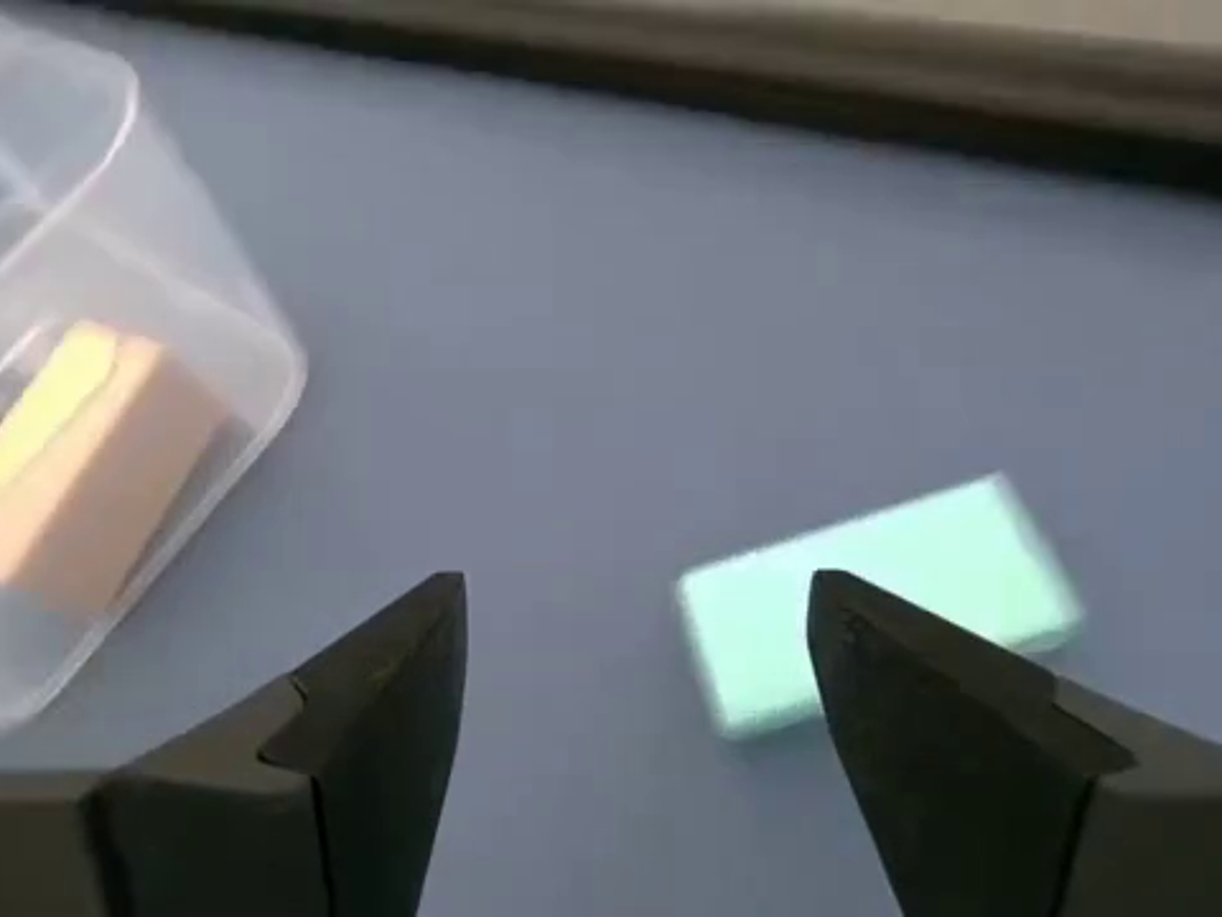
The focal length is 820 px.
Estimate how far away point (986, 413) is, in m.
0.158
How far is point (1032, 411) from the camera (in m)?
0.156
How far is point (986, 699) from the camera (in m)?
0.070
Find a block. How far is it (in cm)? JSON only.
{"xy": [47, 520], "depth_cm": 16.7}
